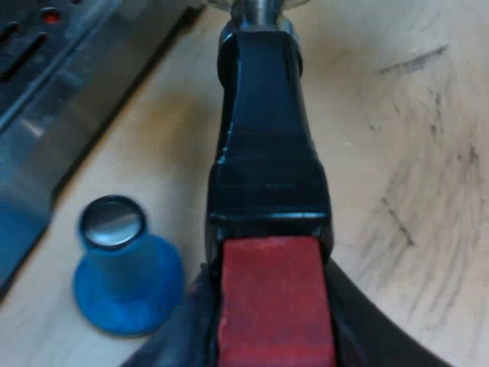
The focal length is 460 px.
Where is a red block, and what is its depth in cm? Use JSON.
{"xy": [276, 319], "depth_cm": 8.2}
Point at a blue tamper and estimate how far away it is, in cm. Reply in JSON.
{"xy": [127, 282], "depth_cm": 18.9}
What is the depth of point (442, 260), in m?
0.255
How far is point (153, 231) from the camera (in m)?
0.245
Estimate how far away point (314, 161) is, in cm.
10.2
